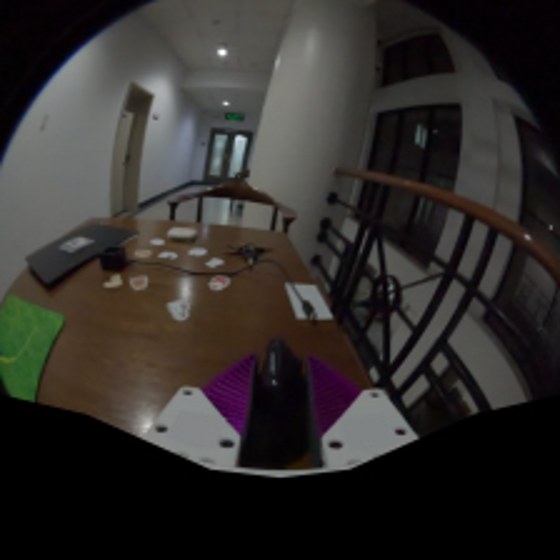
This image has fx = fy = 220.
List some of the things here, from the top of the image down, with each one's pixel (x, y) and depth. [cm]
- wooden chair: [238, 188]; 117.6 cm
- black power adapter: [113, 258]; 30.2 cm
- white paper sticker: [141, 281]; 30.8 cm
- white paper sticker: [113, 281]; 28.7 cm
- white paper sticker: [218, 283]; 35.6 cm
- white paper sheet: [311, 293]; 38.9 cm
- black cable: [308, 308]; 33.3 cm
- white paper sticker: [181, 311]; 27.4 cm

